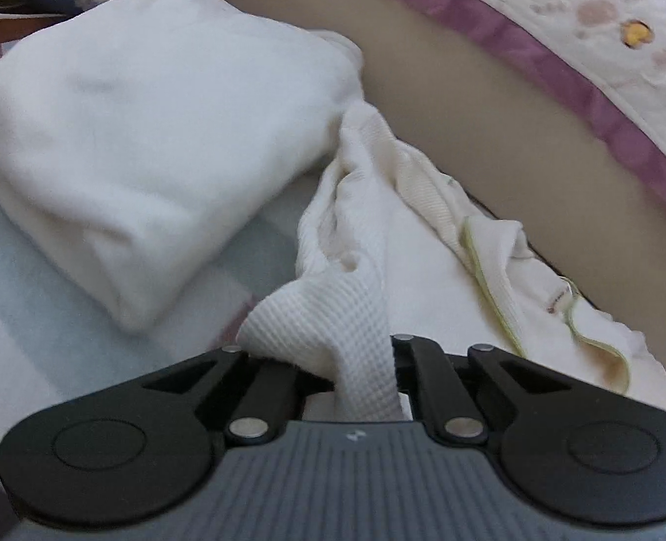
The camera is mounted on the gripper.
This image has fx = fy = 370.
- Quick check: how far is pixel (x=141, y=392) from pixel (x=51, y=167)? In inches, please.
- Looks like 7.0 in.
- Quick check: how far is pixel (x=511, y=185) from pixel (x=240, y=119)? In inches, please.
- Looks like 13.8 in.
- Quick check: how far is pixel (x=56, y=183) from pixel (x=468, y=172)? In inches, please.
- Looks like 17.6 in.
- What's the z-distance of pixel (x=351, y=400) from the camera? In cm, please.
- Depth: 9.7 cm.
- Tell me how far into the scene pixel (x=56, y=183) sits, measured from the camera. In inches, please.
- Depth: 6.5 in.
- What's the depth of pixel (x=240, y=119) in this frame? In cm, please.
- That's 23.9 cm.
